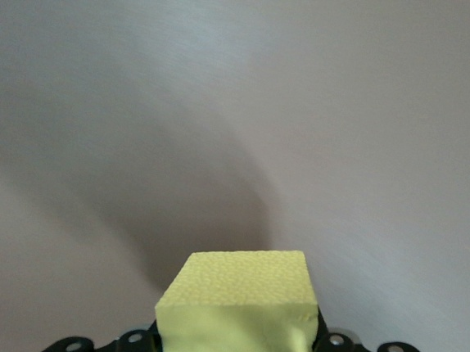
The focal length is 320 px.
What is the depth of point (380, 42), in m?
0.191
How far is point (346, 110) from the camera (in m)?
0.196
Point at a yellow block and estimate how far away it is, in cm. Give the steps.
Position in the image: (237, 315)
Edge pixels: (157, 322), (317, 322)
Apparent span = 317 - 157 = 160 px
Physical span ≈ 5.8 cm
Distance = focal length × physical span / apparent span = 320 × 5.8 / 160 = 11.6 cm
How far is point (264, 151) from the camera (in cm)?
19.8
